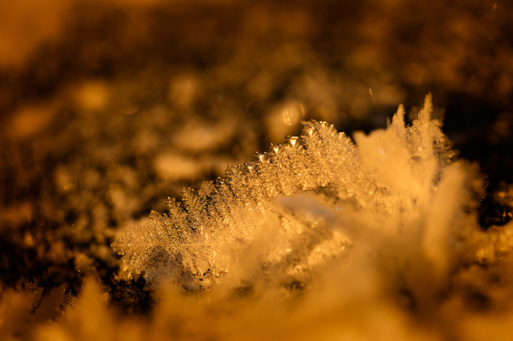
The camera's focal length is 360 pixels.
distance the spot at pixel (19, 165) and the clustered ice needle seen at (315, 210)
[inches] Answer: 0.9 in
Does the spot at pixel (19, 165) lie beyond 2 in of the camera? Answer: No
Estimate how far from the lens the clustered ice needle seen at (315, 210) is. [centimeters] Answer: 2.4 cm
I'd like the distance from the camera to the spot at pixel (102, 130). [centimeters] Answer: 2.7 cm
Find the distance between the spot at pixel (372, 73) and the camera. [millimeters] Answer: 25 mm
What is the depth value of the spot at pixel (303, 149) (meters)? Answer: 0.024 m
